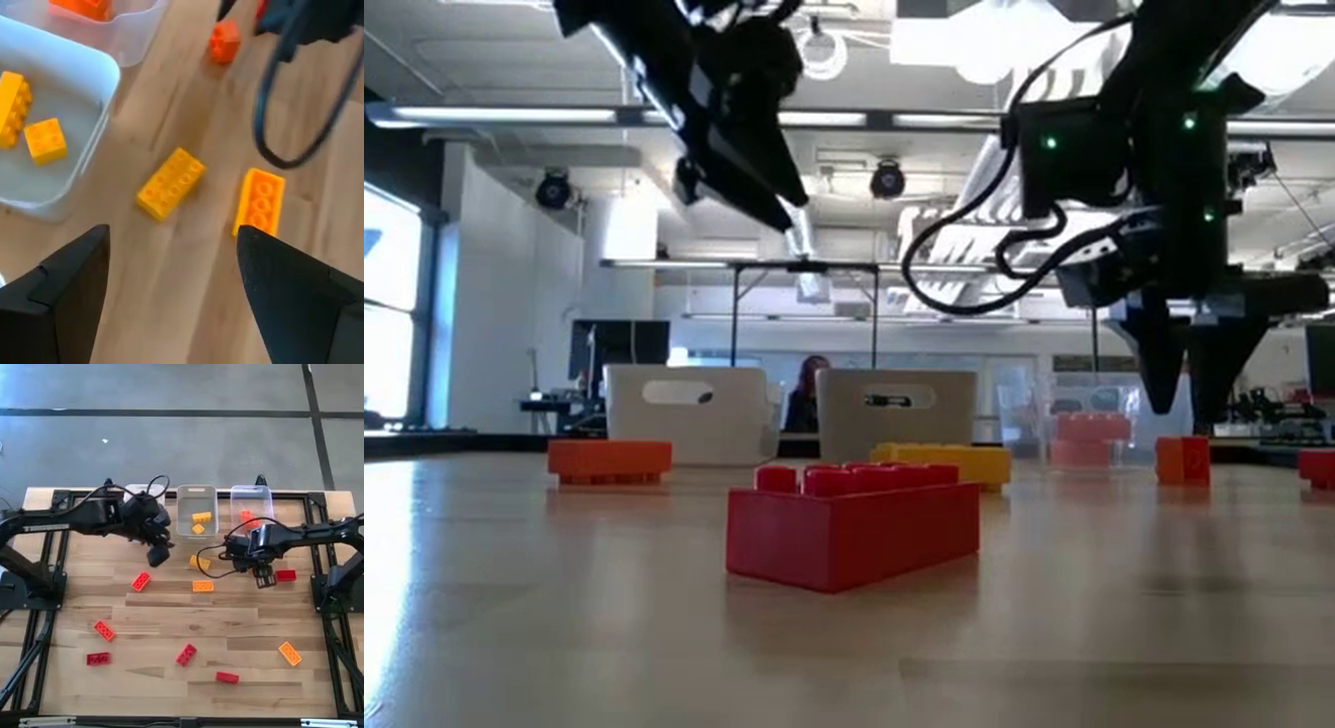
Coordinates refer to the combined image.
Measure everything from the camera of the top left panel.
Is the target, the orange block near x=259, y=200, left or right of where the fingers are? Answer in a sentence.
Horizontally, the orange block near x=259, y=200 is offset from the gripper to the right.
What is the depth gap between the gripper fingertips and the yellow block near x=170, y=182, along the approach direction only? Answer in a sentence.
Looking down the gripper's axis, the fingertips are behind the yellow block near x=170, y=182 by 0.18 meters.
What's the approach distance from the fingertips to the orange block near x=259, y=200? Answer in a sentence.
The axial distance from the jaws to the orange block near x=259, y=200 is 0.18 meters.
